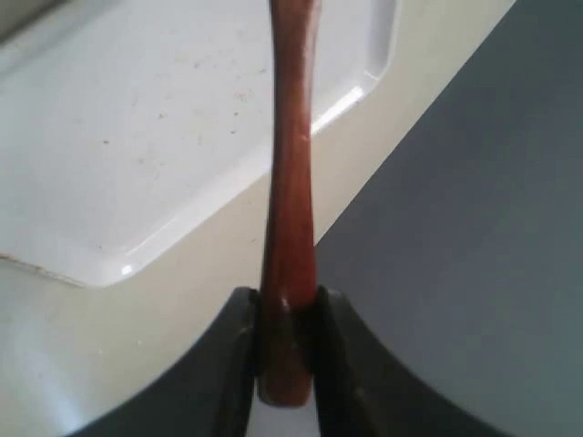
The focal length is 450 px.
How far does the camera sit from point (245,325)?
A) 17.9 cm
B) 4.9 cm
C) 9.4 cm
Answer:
C
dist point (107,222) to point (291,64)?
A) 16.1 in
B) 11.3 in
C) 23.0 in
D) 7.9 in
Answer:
D
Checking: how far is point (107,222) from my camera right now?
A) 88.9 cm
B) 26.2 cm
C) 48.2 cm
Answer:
B
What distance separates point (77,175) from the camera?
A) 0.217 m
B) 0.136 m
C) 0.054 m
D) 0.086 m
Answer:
A
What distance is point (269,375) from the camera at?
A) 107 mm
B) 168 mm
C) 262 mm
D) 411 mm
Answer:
A
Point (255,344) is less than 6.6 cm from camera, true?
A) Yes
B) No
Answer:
B
